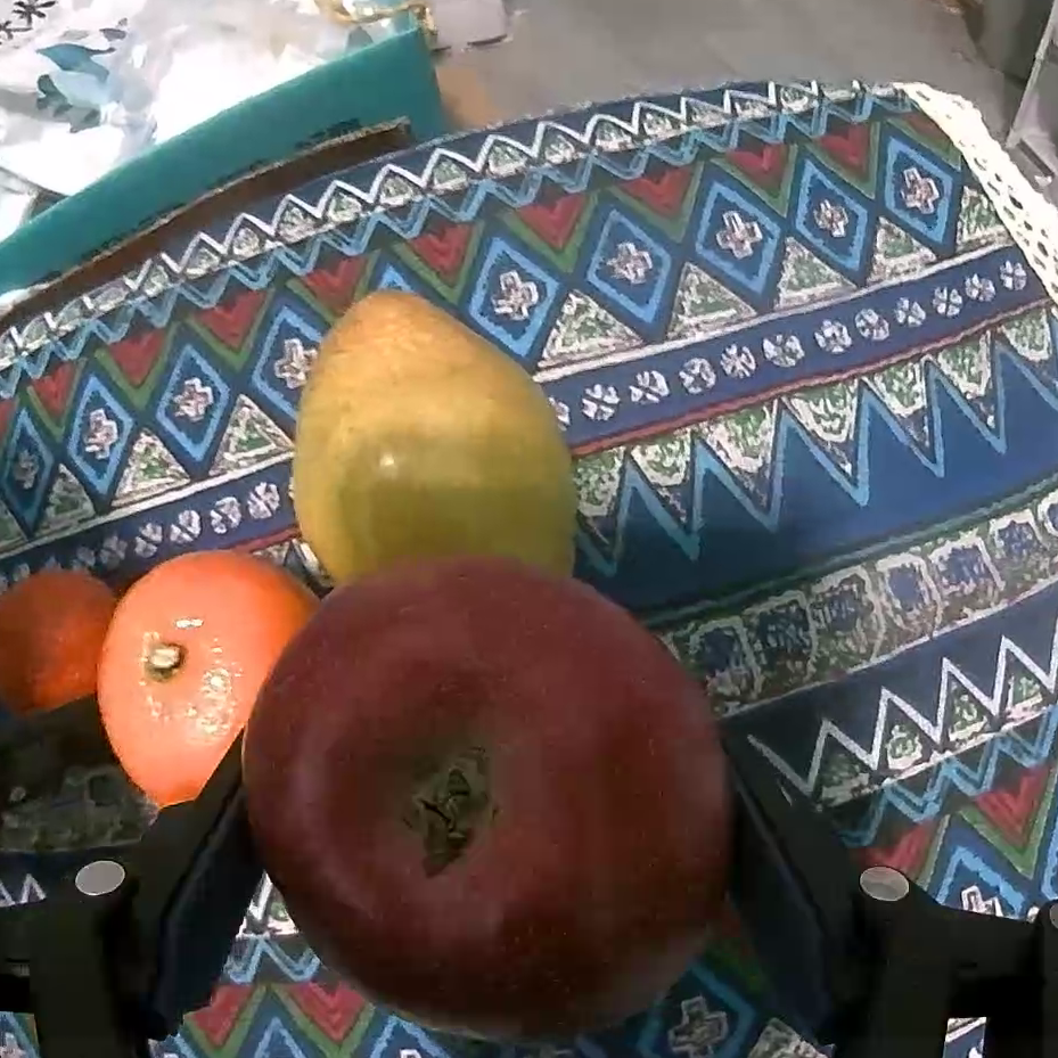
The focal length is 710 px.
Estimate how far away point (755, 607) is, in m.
0.167
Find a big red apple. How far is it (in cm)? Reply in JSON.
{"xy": [486, 779], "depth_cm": 7.2}
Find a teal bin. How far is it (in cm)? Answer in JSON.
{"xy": [385, 80], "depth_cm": 31.2}
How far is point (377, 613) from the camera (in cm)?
8.3
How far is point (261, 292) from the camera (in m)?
0.209
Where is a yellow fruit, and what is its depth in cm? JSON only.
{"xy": [429, 444], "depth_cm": 13.2}
